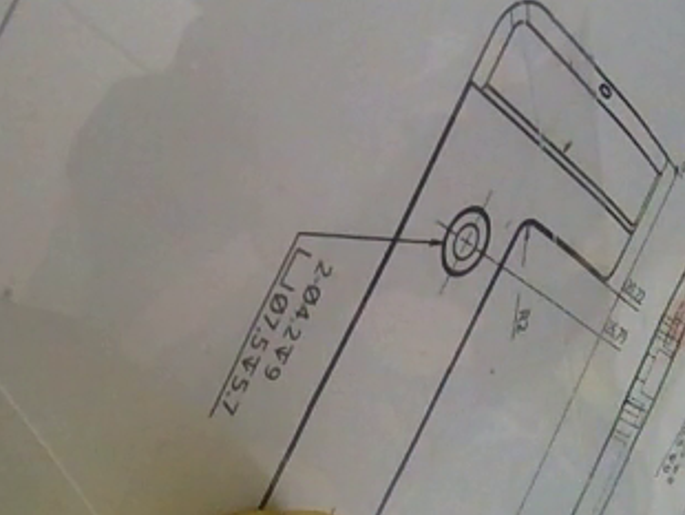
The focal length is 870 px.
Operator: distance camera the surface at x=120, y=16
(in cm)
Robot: 6.4cm
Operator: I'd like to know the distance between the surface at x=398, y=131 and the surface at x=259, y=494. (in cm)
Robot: 4.0cm
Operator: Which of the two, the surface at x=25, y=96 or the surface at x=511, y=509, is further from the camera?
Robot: the surface at x=511, y=509
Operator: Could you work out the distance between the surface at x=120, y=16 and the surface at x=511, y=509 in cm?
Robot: 9.2cm
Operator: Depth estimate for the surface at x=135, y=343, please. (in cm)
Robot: 7.4cm
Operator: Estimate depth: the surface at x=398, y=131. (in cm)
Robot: 8.9cm
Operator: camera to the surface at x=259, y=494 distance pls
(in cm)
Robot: 9.0cm
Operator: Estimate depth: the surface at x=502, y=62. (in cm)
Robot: 9.7cm
